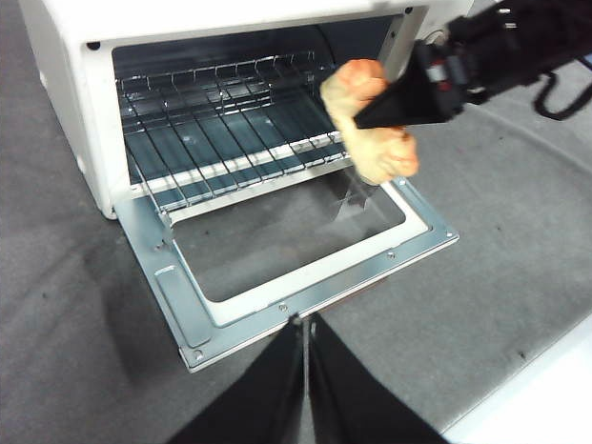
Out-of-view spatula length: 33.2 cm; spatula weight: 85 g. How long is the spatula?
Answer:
33.2 cm
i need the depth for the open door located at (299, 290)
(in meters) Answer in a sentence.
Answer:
The open door located at (299, 290) sits about 0.36 metres away.
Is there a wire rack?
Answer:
Yes, there is.
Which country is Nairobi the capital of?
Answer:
Kenya
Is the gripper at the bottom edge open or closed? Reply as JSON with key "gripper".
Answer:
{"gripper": "closed"}
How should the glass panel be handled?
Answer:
Move it gently by its frame and avoid pressing or knocking the glass.
